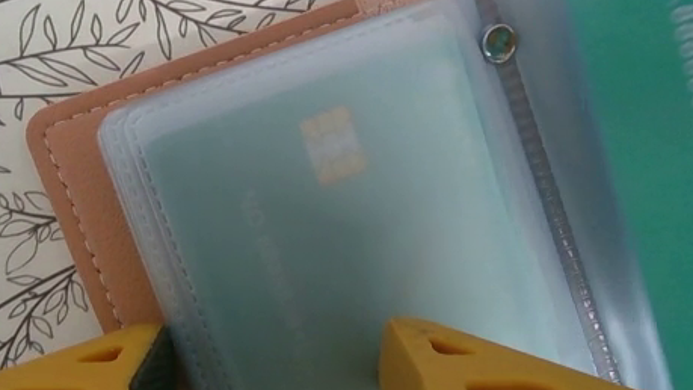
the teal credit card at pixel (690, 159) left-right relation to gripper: right
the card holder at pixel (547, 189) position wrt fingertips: 1.9 in to the right, 0.7 in up, 0.8 in forward
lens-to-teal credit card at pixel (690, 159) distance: 3.1 in
